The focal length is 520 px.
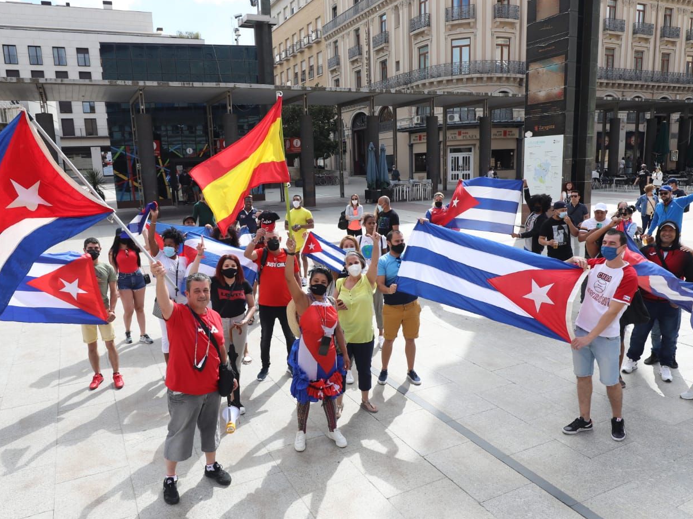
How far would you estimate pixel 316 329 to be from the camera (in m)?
4.87

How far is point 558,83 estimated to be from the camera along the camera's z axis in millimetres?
14477

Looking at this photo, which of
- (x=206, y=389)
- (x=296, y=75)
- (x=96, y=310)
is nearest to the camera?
(x=206, y=389)

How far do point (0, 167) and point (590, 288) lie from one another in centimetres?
548

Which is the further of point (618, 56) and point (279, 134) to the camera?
point (618, 56)

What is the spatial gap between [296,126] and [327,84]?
20585mm

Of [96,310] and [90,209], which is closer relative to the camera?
[90,209]

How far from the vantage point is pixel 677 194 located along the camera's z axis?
1490cm

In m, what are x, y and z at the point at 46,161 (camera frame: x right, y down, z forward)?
(-2.71, -0.89, 4.61)

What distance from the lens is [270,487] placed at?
4.50 meters

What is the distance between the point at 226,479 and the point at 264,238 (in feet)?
8.91

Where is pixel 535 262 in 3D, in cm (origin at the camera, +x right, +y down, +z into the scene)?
(195, 4, 548)

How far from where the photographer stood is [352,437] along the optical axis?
5305 mm

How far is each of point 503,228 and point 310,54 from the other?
5645 centimetres

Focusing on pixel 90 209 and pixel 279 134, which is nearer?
pixel 90 209

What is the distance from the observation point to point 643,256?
252 inches

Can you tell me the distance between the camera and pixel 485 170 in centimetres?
3325

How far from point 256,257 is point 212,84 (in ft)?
58.0

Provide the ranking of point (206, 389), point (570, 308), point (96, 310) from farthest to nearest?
point (96, 310) → point (570, 308) → point (206, 389)

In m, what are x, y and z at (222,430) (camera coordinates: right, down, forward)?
(-1.32, 1.83, 5.50)

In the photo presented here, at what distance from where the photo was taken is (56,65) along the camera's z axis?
58456 mm

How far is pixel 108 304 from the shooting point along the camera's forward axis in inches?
261

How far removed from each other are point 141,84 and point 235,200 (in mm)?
17080
